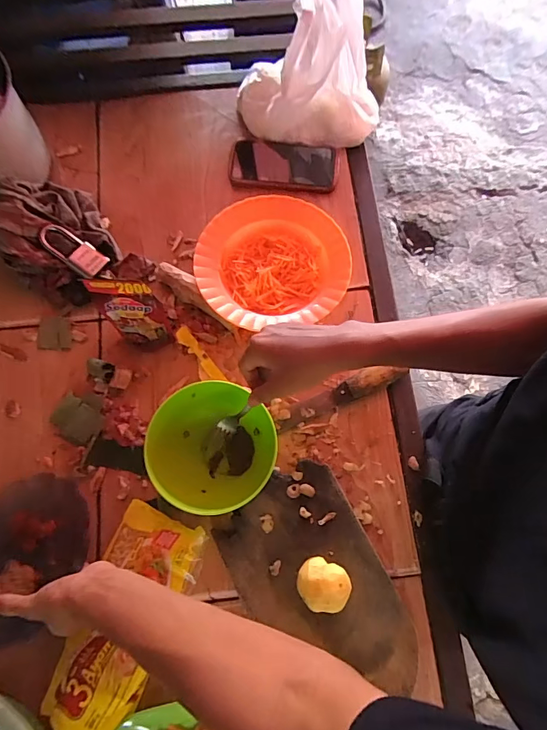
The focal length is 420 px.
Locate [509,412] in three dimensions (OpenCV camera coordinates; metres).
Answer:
(0.202, 0.042, 0.333)

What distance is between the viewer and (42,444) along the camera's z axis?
589 mm

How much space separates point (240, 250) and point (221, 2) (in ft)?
1.168

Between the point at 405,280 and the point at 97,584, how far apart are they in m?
1.508

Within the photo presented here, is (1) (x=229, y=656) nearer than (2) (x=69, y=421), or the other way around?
(1) (x=229, y=656)

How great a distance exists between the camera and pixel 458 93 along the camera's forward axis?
201.2 cm

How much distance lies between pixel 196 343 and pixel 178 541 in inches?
10.63

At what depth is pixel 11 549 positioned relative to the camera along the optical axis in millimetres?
525

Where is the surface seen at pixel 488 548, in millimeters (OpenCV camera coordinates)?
(186, 158, 327)

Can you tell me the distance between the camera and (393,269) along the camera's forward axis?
1.632 meters

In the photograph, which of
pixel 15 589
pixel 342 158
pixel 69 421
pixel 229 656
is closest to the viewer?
pixel 229 656

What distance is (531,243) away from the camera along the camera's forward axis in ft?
5.475

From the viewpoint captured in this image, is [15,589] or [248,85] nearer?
[15,589]

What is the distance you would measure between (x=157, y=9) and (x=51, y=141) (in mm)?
253

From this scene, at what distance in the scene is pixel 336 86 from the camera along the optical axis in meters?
0.668

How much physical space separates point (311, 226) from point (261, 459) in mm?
356

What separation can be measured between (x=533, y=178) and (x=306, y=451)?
1889 millimetres

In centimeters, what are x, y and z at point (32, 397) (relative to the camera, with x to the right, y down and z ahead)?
(-33.1, 5.1, 61.4)

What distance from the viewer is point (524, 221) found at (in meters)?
1.697

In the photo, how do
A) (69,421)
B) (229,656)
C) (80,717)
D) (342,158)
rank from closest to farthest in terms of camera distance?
1. (229,656)
2. (80,717)
3. (69,421)
4. (342,158)

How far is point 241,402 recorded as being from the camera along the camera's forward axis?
1.749 feet

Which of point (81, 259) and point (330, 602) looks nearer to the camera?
point (330, 602)

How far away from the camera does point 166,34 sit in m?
0.707
